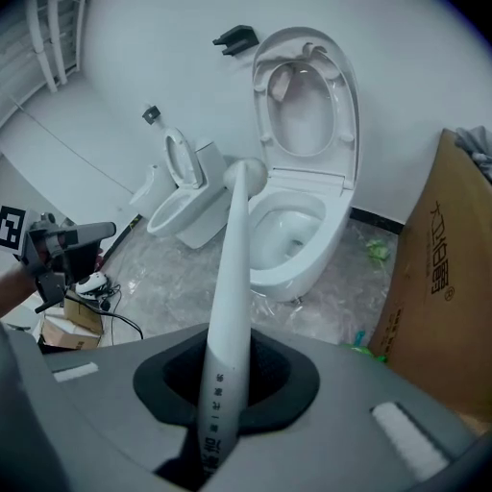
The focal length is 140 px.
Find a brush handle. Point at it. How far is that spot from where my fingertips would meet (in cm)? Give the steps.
Where the fingertips would meet: pixel (221, 318), depth: about 10.7 cm
Brush handle: pixel (228, 308), depth: about 8.4 cm
Forward = object depth - fingertip depth = 8.4 - 10.7 = -2.3 cm
Right of the fingertips: about 0.6 cm
Down from the fingertips: about -1.8 cm
Total distance = sqrt(forward^2 + right^2 + down^2) = sqrt((-2.3)^2 + 0.6^2 + (-1.8)^2) = 3.0 cm
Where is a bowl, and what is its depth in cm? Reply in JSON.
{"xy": [293, 241], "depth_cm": 70.9}
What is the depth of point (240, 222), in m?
0.131
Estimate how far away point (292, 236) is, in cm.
69.0
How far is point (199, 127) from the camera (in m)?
0.942
